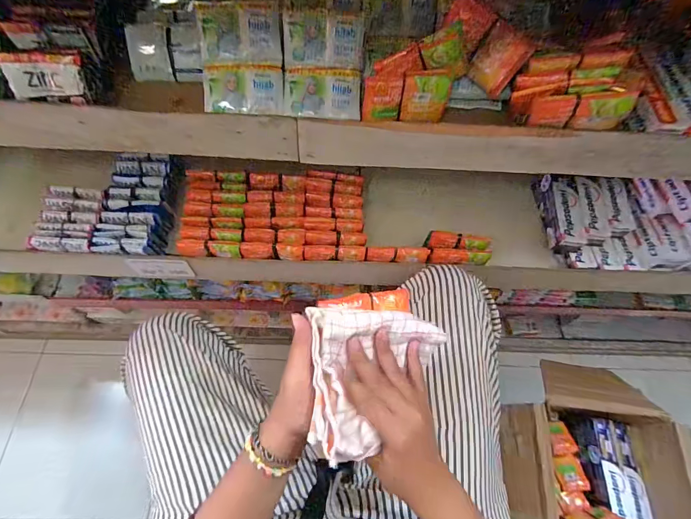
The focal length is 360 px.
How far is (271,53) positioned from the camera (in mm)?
407

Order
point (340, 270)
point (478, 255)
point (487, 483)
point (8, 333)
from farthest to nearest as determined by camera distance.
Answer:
point (8, 333), point (340, 270), point (478, 255), point (487, 483)

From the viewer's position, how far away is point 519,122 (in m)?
0.427

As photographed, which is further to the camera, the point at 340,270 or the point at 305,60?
the point at 340,270

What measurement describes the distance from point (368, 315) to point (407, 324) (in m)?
0.044

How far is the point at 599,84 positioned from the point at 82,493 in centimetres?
140.5

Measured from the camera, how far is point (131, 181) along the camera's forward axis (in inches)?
24.76

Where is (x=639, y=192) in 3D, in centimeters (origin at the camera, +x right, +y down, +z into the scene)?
(53.9, -12.2, 66.1)

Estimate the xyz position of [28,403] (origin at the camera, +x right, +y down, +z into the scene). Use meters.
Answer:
(-0.897, 0.407, 1.019)

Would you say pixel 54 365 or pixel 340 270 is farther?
pixel 54 365

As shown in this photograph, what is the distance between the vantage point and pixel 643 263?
0.647 m

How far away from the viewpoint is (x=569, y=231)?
2.042ft

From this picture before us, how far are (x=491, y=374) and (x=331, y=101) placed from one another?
0.429m

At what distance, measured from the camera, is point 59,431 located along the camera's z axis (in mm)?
1009

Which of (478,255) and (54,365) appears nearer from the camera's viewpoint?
(478,255)

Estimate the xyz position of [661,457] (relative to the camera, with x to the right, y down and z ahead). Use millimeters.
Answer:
(608, 381, 692)

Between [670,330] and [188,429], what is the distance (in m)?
1.477

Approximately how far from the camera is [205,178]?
0.640 m

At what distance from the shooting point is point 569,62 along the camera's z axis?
1.304 feet

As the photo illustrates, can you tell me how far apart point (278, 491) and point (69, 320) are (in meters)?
0.979

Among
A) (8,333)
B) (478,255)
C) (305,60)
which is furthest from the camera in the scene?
(8,333)

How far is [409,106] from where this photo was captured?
0.419 meters

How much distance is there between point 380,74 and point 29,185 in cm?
65.8
